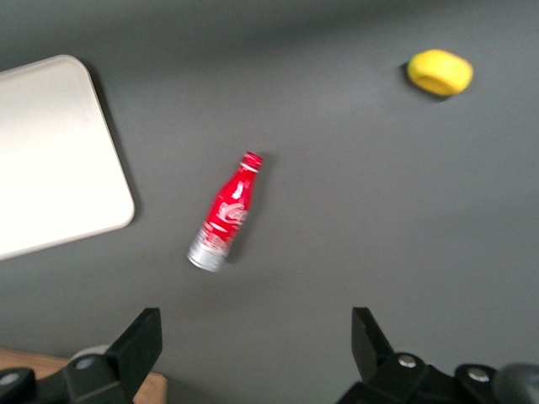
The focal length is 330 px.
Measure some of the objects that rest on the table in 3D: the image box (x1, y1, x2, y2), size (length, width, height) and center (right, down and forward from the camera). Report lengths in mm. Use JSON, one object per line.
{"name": "yellow lemon", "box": [407, 49, 473, 96], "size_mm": [82, 47, 51], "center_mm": [233, -179, 447]}
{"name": "red bottle", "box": [188, 152, 263, 272], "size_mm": [191, 54, 37], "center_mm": [-63, 15, 496]}

